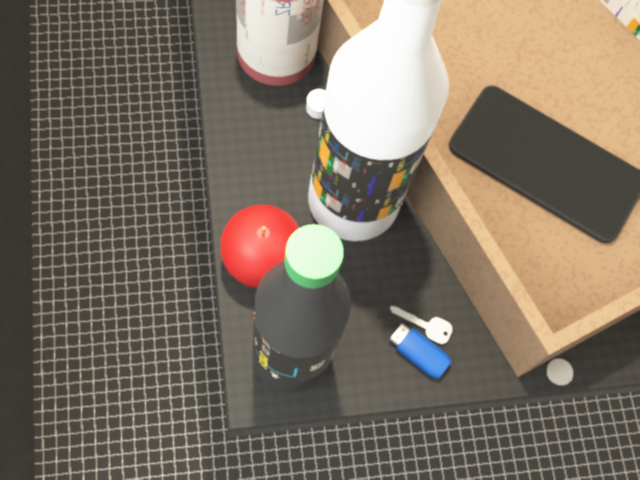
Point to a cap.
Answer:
(316, 103)

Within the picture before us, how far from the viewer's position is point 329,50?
2.459ft

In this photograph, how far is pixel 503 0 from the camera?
80.5cm

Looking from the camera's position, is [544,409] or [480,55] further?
[544,409]

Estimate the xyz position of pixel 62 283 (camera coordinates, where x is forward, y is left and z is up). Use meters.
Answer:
(1.486, 0.436, -0.074)

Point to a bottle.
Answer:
[300, 311]

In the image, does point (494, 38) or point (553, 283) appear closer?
point (553, 283)

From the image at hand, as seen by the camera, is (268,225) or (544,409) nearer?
(268,225)

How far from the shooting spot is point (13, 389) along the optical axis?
1.283 metres

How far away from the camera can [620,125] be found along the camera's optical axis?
2.520 ft

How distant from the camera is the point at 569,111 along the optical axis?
30.27 inches

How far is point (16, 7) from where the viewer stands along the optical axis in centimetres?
154.5

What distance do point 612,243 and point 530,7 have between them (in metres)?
0.235

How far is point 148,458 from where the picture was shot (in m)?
1.396

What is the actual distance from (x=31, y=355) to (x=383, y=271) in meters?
0.901

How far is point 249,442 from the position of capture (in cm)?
141.8

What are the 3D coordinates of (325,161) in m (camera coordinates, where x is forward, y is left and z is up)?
(0.619, -0.004, 0.055)

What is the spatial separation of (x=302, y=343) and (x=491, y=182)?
11.08 inches

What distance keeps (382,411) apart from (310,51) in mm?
300
